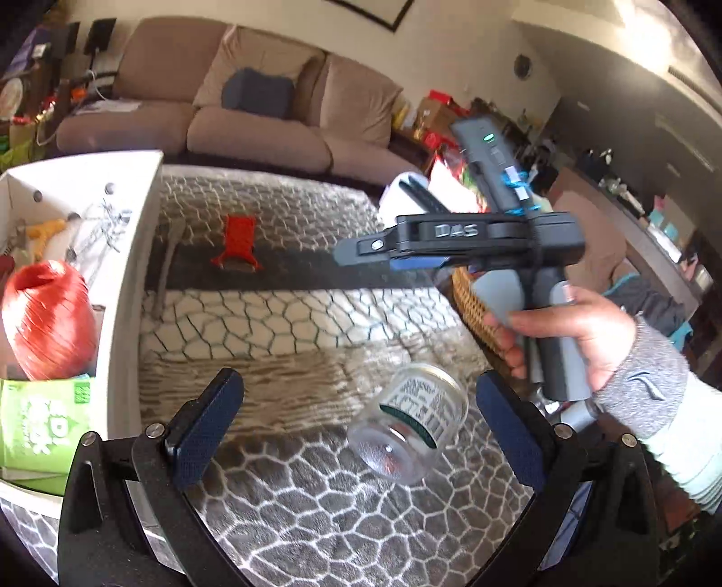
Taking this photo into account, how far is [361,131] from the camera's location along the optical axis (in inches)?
59.48

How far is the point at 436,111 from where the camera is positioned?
6.000 ft

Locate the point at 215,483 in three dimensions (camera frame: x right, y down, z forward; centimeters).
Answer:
(-11.3, 15.0, 15.8)

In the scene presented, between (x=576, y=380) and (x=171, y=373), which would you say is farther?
(x=171, y=373)

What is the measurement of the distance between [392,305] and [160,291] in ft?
1.072

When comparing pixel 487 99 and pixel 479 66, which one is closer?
pixel 479 66

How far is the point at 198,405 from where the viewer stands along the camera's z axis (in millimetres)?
78

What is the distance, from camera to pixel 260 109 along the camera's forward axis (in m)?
1.078

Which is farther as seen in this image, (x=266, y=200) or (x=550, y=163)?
(x=550, y=163)

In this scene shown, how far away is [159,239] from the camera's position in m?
0.315

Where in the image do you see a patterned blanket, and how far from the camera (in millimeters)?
[293,325], 321 millimeters

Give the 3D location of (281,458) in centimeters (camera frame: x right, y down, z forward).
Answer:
(-6.6, 14.3, 20.0)

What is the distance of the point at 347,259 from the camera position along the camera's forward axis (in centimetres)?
18.4

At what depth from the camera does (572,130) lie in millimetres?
2348

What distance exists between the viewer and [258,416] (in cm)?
22.1

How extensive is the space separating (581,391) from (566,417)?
39.0 cm

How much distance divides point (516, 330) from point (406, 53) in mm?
2287

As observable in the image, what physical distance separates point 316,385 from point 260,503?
135mm

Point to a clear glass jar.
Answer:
(408, 425)

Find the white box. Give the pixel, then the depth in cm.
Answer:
(131, 294), 17.2 cm
